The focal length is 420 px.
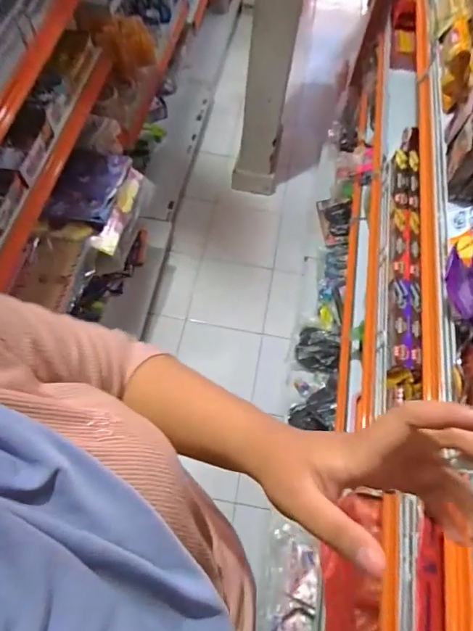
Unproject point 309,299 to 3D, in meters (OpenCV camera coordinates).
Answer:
(0.271, -0.061, 1.549)

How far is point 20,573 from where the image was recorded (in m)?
0.185

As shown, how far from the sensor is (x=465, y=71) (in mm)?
794

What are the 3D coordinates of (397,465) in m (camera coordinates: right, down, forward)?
(0.103, 0.096, 0.265)

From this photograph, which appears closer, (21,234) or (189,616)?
(189,616)

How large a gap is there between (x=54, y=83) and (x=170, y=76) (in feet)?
4.285

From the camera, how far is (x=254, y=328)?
1.588 metres

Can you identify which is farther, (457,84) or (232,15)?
(232,15)

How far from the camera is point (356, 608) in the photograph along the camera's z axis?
719mm

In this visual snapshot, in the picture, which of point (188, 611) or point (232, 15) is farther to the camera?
point (232, 15)

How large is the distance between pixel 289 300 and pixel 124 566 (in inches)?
55.02

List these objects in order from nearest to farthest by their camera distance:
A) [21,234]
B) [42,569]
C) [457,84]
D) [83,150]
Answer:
[42,569]
[457,84]
[21,234]
[83,150]

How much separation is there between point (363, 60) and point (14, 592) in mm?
2121

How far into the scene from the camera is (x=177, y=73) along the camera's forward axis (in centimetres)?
203.3

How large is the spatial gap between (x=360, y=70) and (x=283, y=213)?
2.362 ft

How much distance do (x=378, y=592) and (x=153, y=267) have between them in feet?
4.123

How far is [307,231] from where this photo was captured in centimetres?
170.5

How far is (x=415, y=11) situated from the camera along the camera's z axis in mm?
1365

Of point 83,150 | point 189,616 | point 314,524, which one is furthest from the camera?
point 83,150

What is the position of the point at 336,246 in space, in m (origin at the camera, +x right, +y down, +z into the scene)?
(0.385, -0.264, 1.605)

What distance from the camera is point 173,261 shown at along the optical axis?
1.694 m

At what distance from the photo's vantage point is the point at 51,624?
191mm

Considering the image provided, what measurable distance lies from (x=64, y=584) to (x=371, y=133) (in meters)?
1.675
